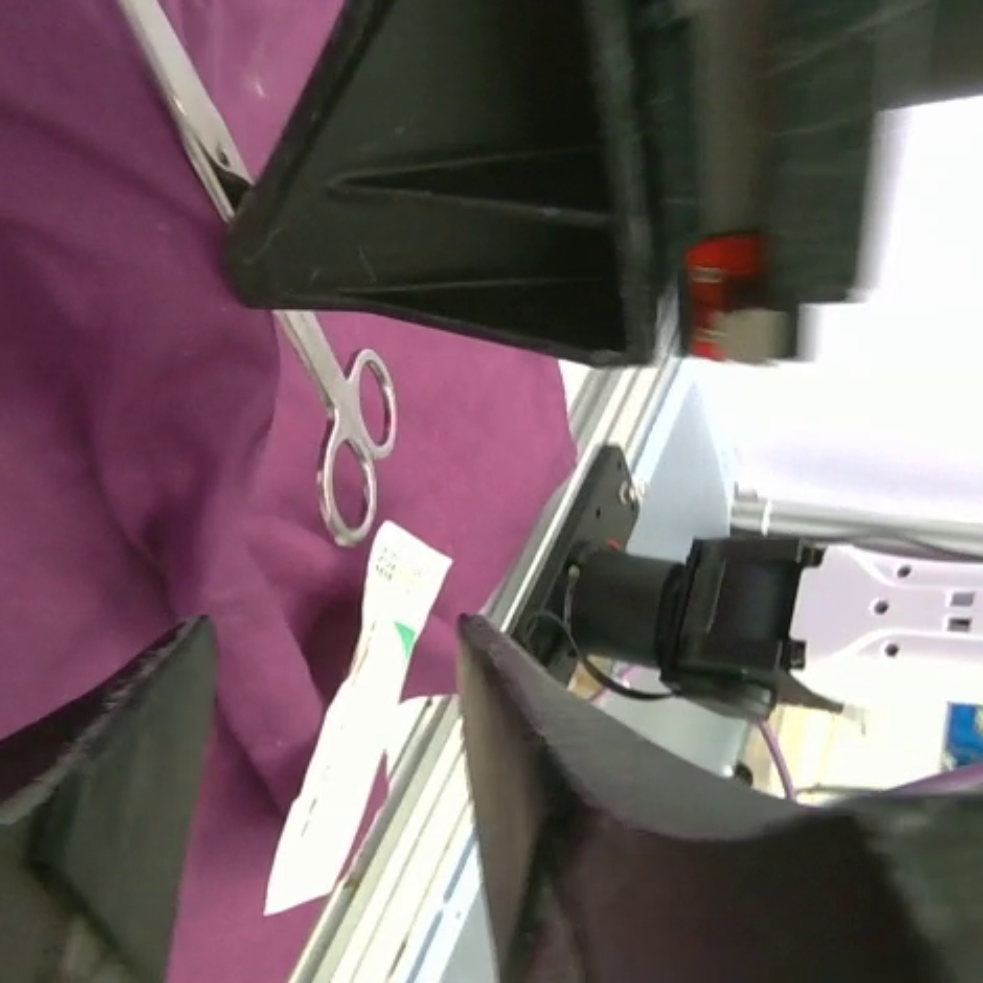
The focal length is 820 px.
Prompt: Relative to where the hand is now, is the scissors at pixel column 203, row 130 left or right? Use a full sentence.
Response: With the gripper as reference, the scissors at pixel column 203, row 130 sits to the left.

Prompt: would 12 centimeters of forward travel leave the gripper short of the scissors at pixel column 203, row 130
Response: No

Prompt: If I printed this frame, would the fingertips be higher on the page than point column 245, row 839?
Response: Yes.

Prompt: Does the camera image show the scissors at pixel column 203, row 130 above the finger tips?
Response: Yes.

